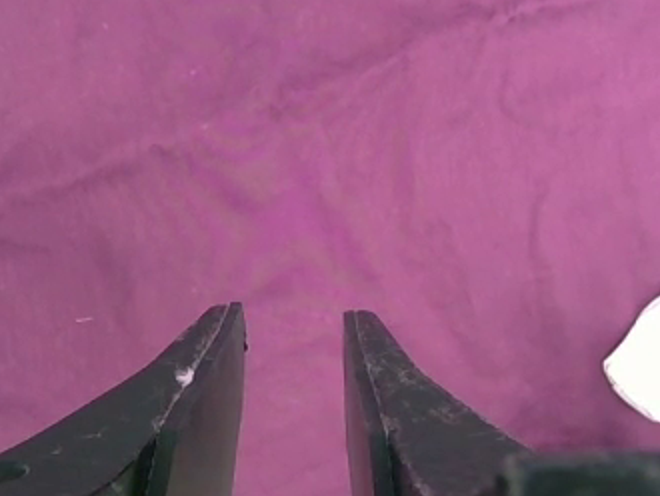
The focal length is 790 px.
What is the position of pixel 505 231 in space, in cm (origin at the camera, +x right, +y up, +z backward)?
(9.2, 0.9, -41.2)

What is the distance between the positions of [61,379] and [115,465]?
279 mm

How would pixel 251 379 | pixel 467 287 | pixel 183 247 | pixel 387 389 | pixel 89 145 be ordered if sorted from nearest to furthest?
pixel 387 389 → pixel 89 145 → pixel 183 247 → pixel 251 379 → pixel 467 287

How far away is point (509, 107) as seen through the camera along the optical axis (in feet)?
1.307

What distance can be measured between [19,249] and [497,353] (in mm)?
248

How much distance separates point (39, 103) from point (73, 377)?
0.117m

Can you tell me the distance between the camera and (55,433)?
0.087 m

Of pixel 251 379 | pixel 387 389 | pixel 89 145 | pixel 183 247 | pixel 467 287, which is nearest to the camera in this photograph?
pixel 387 389

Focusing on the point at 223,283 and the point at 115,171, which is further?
the point at 223,283

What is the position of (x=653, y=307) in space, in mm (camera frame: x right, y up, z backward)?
(188, -34, -457)

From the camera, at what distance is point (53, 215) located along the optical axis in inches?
12.67

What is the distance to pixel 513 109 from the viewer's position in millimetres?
400

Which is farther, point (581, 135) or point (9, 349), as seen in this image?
point (581, 135)

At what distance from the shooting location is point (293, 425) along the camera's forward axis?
0.384 m

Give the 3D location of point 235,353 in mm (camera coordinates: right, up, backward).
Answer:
(-17, -19, -141)

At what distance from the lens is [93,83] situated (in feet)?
1.044

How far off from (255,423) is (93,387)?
0.260 ft

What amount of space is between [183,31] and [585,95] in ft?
0.710

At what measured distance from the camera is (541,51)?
400 mm

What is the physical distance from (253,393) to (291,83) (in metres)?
0.146

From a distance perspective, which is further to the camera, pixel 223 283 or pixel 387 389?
pixel 223 283

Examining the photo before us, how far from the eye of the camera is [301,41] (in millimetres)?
349

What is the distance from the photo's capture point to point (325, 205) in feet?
1.211
